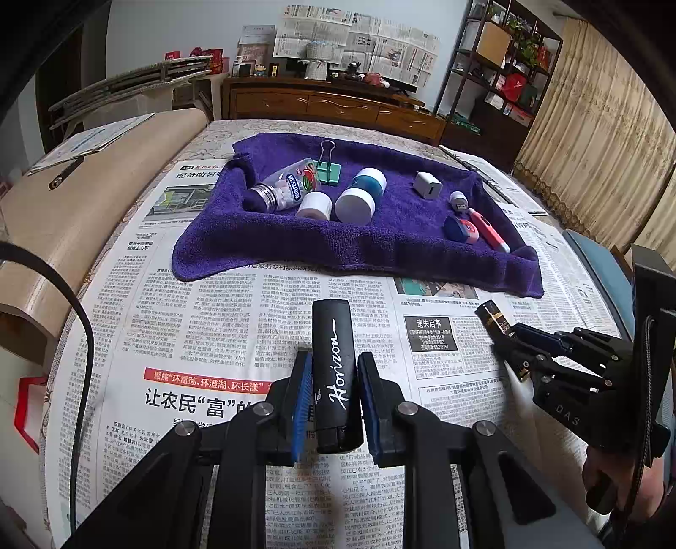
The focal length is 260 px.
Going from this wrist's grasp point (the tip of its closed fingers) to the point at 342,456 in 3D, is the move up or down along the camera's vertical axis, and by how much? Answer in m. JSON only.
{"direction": "down", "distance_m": 0.055}

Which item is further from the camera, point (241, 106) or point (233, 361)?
point (241, 106)

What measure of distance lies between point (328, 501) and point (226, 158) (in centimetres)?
39.3

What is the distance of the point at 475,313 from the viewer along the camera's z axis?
0.676ft

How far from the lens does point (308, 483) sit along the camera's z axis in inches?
4.37

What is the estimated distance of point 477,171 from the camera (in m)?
0.46

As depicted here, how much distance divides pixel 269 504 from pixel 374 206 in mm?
237

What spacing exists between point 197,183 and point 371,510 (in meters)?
0.35

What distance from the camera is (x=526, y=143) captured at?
5.925 feet

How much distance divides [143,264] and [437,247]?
9.69 inches

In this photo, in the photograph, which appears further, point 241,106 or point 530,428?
point 241,106

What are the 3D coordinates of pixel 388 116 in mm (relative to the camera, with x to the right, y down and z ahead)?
(430, -1408, 1685)

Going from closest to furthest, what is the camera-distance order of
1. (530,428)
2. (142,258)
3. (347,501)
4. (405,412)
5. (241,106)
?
(405,412) → (347,501) → (530,428) → (142,258) → (241,106)

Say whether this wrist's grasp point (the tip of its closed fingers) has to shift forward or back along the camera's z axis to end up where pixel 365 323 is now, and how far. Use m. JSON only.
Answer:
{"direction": "forward", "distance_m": 0.049}

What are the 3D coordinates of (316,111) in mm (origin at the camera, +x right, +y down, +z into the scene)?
(-131, -1391, 1622)

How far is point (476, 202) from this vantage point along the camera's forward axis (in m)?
0.32

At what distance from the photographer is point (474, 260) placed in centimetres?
20.6

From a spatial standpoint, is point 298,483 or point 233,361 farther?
point 233,361

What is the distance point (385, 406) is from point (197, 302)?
147 millimetres

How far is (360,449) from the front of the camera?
0.419 ft

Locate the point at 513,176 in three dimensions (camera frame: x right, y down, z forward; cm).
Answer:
(197.7, -128.9, 213.4)

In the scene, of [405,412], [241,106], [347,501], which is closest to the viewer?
[405,412]

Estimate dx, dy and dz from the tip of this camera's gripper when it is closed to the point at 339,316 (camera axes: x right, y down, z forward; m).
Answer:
(0.003, -0.023, 0.000)

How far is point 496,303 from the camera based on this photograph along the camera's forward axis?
0.722 ft

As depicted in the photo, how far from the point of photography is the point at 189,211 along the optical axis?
0.23m

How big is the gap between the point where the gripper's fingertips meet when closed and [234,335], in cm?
6.9

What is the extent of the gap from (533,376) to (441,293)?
0.350ft
